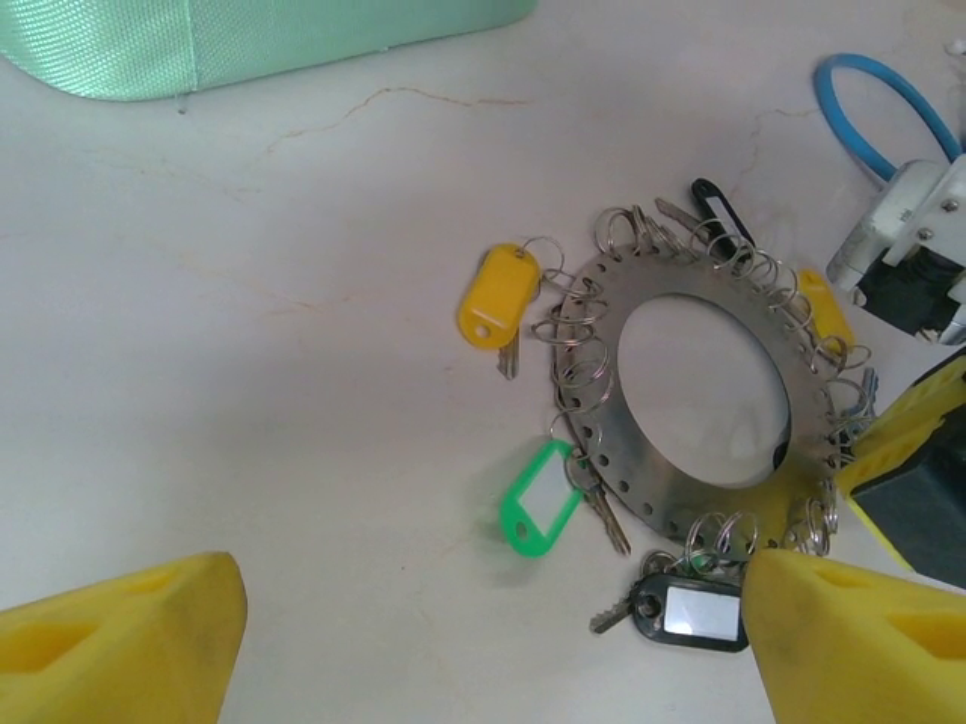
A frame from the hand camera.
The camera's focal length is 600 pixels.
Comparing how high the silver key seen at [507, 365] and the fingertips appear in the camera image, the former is higher.
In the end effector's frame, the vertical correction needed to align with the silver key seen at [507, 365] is 23 mm down.
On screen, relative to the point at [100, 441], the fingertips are lower.
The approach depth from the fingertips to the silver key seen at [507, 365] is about 125 mm.
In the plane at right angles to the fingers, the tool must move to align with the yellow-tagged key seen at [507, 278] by 6 mm right and 3 mm up.
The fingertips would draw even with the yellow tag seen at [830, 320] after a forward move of 204 mm.
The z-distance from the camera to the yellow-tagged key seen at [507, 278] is 224 mm.
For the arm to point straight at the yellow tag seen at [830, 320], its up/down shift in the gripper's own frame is 36 mm down.
